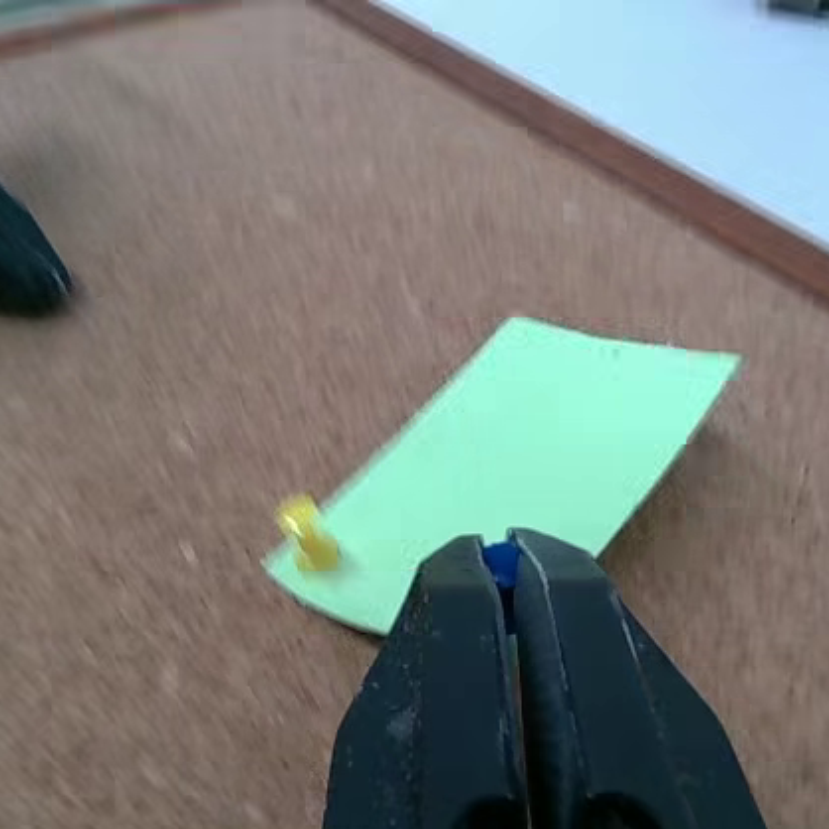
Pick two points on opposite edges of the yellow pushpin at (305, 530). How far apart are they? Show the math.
True span ~ 1.3 cm
Edge pixels: (290, 497), (324, 569)
Apparent span = sqrt((324 - 290)**2 + (569 - 497)**2) = 80 px
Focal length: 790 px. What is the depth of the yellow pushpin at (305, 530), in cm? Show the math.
Depth = focal length * true span / apparent span = 790 * 1.3 / 80 = 12.8 cm
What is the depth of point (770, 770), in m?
0.11
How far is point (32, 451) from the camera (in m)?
0.14
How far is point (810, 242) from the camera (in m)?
0.19
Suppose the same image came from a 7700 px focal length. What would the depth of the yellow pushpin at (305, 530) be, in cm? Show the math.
Depth = focal length * true span / apparent span = 7700 * 1.3 / 80 = 125.1 cm
